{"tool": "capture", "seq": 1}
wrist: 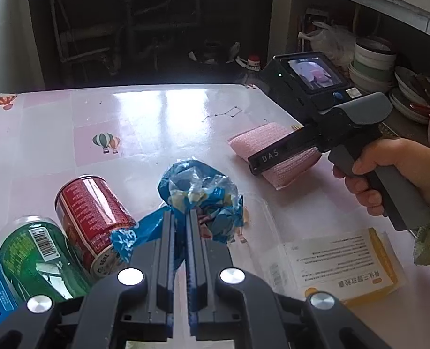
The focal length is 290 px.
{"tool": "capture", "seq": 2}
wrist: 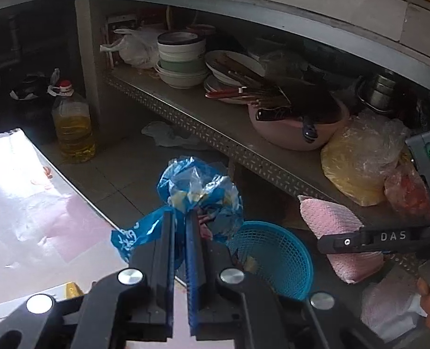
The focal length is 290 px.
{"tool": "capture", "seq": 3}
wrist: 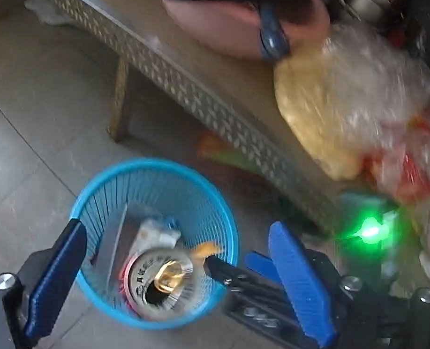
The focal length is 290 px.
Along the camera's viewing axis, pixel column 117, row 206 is 18 inches out.
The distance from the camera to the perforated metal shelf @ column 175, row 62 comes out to 13 inches.
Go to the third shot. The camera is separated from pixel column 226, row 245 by 17 inches.
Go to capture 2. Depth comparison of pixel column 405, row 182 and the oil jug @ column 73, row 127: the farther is the oil jug @ column 73, row 127.
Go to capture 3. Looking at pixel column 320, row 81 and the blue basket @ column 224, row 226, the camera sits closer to pixel column 320, row 81.
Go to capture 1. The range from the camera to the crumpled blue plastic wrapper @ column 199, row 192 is 5 inches.
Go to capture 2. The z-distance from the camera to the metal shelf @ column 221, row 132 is 28 inches.
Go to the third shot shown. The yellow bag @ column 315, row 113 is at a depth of 13 inches.
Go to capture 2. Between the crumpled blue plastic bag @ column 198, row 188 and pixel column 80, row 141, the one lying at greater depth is pixel column 80, row 141.
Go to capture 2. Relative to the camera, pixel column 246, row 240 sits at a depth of 29 inches.
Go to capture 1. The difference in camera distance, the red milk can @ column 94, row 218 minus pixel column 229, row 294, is 6 inches.
